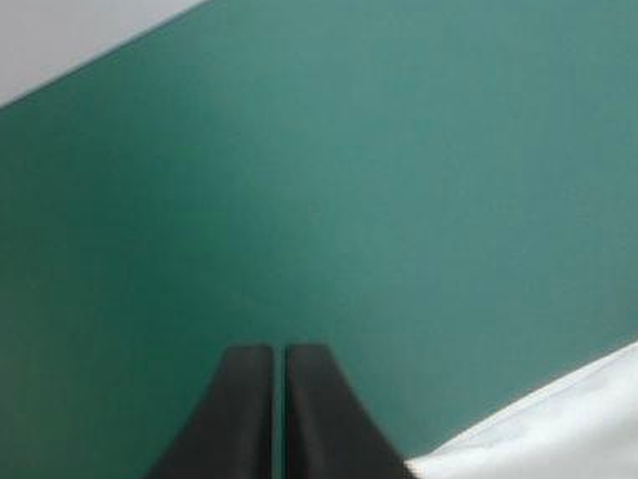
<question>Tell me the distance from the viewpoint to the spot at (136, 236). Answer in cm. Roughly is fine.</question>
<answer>55 cm</answer>
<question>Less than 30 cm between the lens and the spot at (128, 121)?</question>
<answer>nope</answer>
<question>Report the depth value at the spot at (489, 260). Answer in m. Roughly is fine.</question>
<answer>0.50 m</answer>
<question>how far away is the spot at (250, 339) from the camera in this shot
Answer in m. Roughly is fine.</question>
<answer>0.51 m</answer>
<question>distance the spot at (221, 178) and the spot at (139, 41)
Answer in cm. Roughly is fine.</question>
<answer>14 cm</answer>
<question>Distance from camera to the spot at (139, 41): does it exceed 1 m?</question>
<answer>nope</answer>
